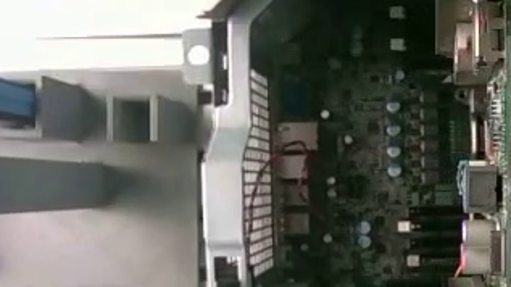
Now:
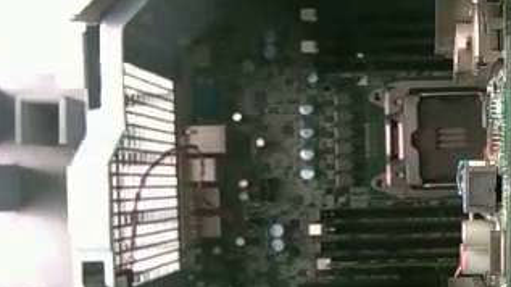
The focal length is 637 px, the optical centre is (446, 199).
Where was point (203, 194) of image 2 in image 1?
[299, 190]
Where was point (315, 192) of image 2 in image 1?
[400, 189]
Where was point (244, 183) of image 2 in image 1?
[332, 180]
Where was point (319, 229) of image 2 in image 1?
[408, 226]
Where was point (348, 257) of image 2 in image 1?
[435, 254]
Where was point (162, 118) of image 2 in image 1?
[262, 115]
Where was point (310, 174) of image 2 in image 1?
[396, 172]
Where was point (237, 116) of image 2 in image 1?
[325, 114]
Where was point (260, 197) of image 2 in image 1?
[347, 194]
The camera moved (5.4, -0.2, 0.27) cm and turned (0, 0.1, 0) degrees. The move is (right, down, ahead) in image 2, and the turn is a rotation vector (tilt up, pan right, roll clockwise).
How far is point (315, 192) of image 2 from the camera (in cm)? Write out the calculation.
Same point in image 1: (400, 189)
Lens distortion: small
Corrected for the turn = (400, 189) rotated by (0, -0.1, 0) degrees = (399, 189)
Parallax in x = 399 - 315 = 84 px
Pixels from centre = 399 - 446 = -47 px
Depth = (focal length · move right - pixels from centre · move ahead) / parallax = (637 · 5.4 - (-47) · 0.27) / 84 = (3439.8 - (-12.69)) / 84 = 3452.49 / 84 = 41.1 cm
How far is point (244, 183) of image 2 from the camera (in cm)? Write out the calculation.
Same point in image 1: (332, 180)
Lens distortion: small
Corrected for the turn = (332, 180) rotated by (0, -0.1, 0) degrees = (331, 180)
Parallax in x = 331 - 244 = 87 px
Pixels from centre = 331 - 446 = -115 px
Depth = (focal length · move right - pixels from centre · move ahead) / parallax = (637 · 5.4 - (-115) · 0.27) / 87 = (3439.8 - (-31.05)) / 87 = 3470.85 / 87 = 39.9 cm
